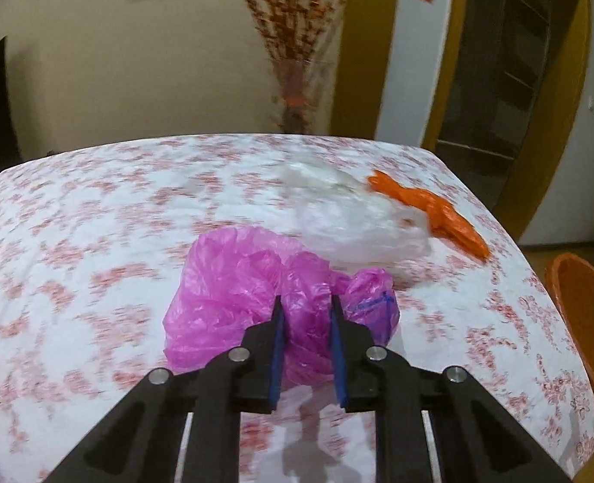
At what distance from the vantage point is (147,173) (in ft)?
1.08

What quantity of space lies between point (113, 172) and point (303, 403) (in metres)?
0.41

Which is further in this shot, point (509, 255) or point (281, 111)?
point (281, 111)

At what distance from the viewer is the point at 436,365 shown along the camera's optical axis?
0.511 ft

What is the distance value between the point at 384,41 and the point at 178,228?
80.2 cm

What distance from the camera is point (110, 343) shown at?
0.15 metres

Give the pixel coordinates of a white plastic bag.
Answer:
[352,220]

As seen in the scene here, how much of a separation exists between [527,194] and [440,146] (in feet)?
2.29

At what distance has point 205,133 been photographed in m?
0.81

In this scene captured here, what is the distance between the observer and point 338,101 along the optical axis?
76.3 centimetres

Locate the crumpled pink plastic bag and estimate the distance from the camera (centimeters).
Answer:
(232,290), 12.5 centimeters

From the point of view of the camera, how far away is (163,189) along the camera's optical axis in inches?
11.71

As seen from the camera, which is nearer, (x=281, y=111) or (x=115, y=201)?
(x=115, y=201)

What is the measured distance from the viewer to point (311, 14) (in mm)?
353

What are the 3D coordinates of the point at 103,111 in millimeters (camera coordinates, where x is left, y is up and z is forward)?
(703, 462, 679)

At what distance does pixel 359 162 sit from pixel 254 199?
0.19 m

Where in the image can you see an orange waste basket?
(590, 325)

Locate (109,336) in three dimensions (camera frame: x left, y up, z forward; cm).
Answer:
(13.9, -7.0, 15.2)

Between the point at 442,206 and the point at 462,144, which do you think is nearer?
the point at 442,206

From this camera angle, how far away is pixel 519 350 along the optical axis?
0.16m

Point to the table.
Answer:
(72, 224)

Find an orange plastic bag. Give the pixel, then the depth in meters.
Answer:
[434,211], 0.253 meters
